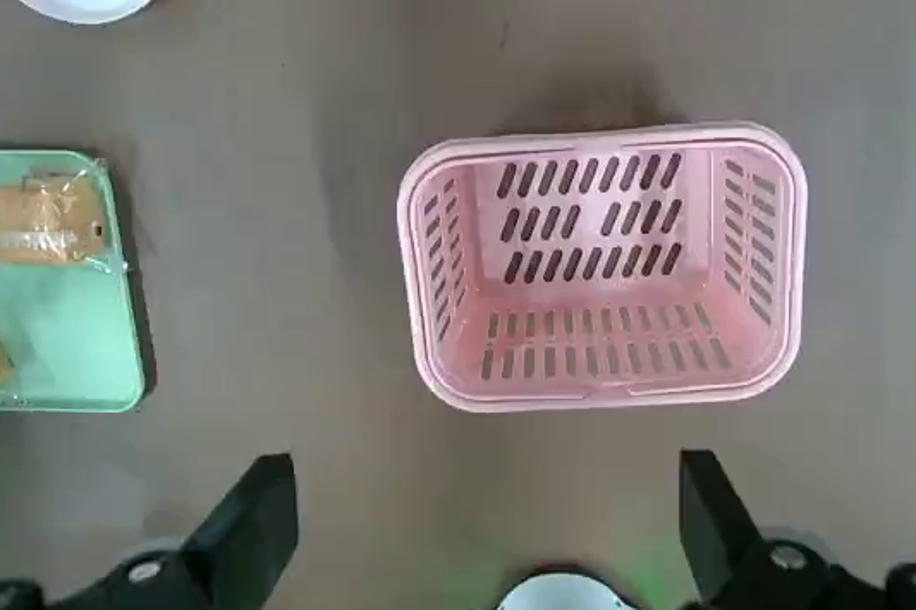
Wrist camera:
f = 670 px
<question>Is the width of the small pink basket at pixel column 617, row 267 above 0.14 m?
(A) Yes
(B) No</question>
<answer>(A) Yes</answer>
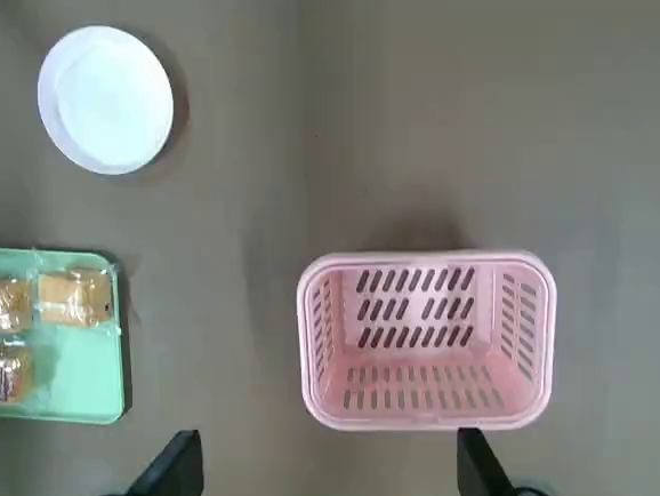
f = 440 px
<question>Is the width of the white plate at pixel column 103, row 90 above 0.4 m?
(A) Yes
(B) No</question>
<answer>(B) No</answer>
